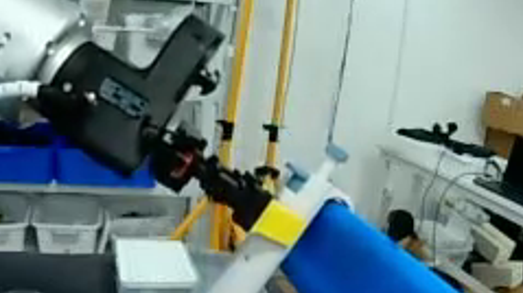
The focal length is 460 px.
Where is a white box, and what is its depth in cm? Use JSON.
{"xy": [156, 276], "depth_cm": 61.2}
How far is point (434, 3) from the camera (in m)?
2.57
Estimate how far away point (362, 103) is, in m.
2.66
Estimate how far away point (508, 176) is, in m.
1.82
